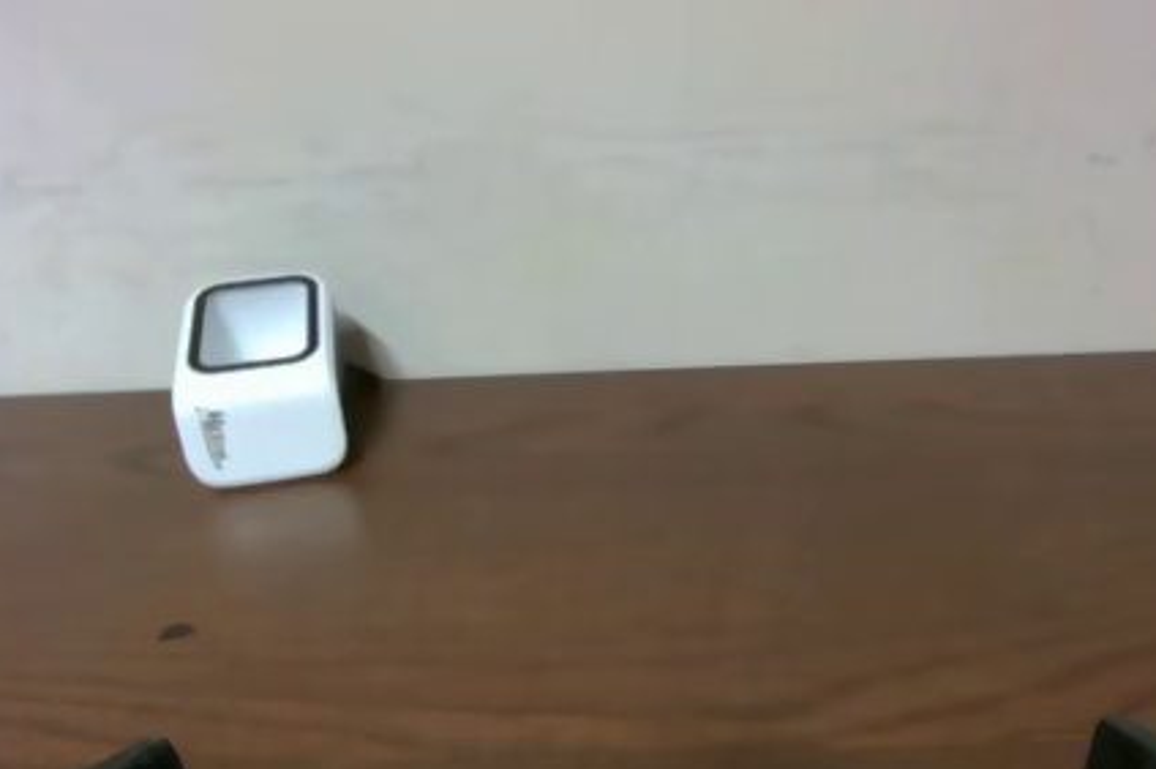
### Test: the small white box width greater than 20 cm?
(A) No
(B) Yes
(A) No

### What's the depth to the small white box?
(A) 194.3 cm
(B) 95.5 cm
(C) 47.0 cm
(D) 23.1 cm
(C) 47.0 cm

